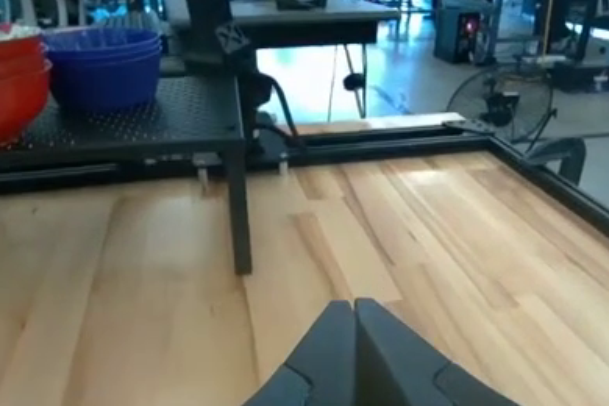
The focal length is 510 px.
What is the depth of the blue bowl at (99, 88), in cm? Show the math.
True size ≈ 4.3 cm
Edge pixels: (104, 63), (111, 109)
Apparent size = sqrt((111 - 104)^2 + (109 - 63)^2) = 47 px
Depth = focal length * true size / apparent size = 510 * 4.3 / 47 = 46.7 cm
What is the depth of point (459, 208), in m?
0.59
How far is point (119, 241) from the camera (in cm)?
53.8
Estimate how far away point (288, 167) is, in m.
0.70
